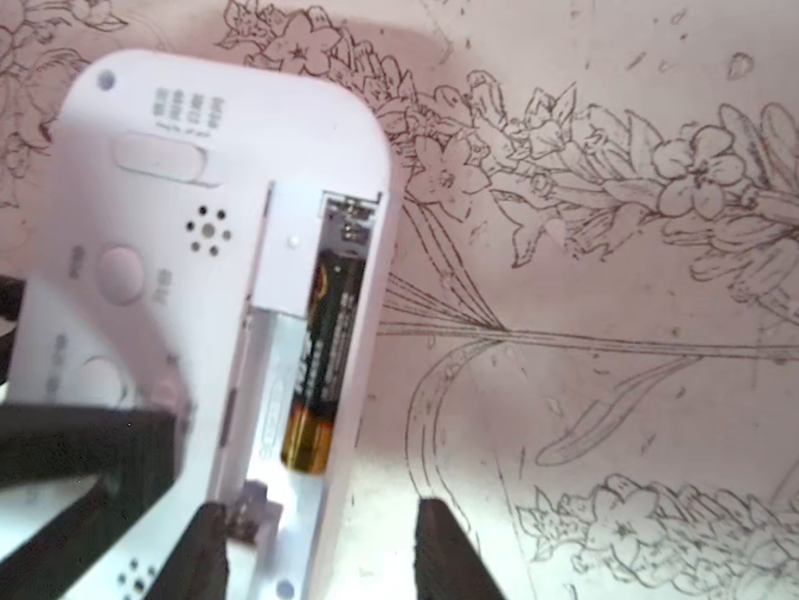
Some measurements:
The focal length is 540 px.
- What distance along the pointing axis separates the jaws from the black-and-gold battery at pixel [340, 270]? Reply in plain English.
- Approx. 1.3 in.
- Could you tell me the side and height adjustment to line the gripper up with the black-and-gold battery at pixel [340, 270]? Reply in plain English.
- Adjust 0.1 in to the right and 1.2 in up.
